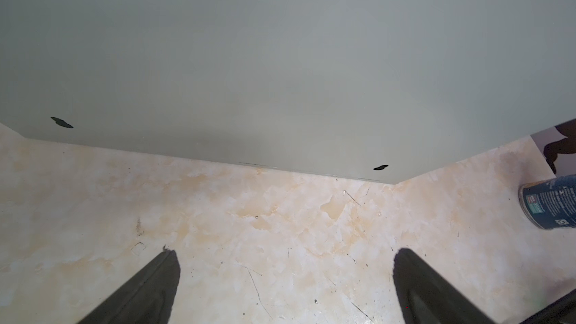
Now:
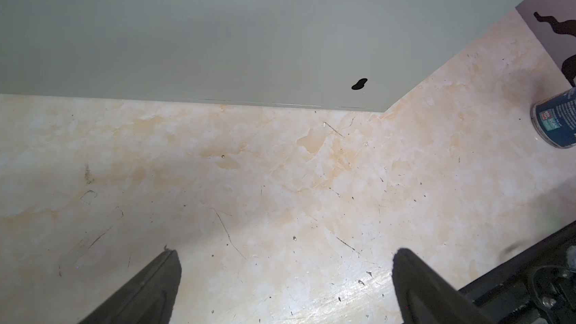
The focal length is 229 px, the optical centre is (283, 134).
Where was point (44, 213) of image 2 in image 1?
[98, 262]
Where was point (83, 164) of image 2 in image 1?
[135, 216]
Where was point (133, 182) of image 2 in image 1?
[178, 237]
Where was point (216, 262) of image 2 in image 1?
[247, 320]
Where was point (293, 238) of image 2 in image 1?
[315, 301]
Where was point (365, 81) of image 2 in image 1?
[386, 166]
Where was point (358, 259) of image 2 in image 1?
out of view
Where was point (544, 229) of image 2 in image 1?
[531, 307]
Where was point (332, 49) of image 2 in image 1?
[367, 148]
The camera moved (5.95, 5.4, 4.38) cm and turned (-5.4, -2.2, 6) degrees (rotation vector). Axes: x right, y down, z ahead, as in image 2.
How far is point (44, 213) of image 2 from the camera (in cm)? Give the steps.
Same point in image 1: (98, 262)
Lens distortion: small, but non-square pixels can throw off triangulation
Estimated depth ~ 23.2 cm
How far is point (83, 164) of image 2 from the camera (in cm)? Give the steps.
Same point in image 1: (135, 216)
Lens distortion: small
Corrected for the turn = (135, 216) rotated by (5.4, 2.2, -6) degrees = (159, 204)
Disparity in x = 159 - 83 = 76 px
Pixels from centre = 159 - 283 = -124 px
Depth = (focal length * move right - pixels from centre * move ahead) / disparity = (229 * 5.95 - (-124) * 4.38) / 76 = (1362.55 - (-543.12)) / 76 = 1905.67 / 76 = 25.1 cm
